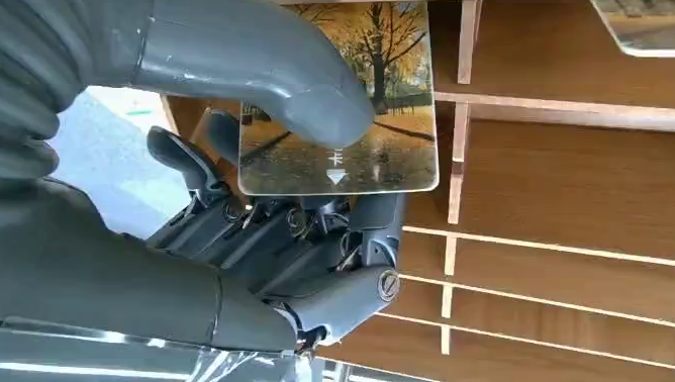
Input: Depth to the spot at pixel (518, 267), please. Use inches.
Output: 7.5 in
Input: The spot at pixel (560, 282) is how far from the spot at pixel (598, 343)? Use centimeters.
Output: 3.7 cm
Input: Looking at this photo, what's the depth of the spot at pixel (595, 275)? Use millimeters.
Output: 182 mm
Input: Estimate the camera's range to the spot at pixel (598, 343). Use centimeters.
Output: 19.1 cm
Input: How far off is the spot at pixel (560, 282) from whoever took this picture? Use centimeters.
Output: 18.3 cm
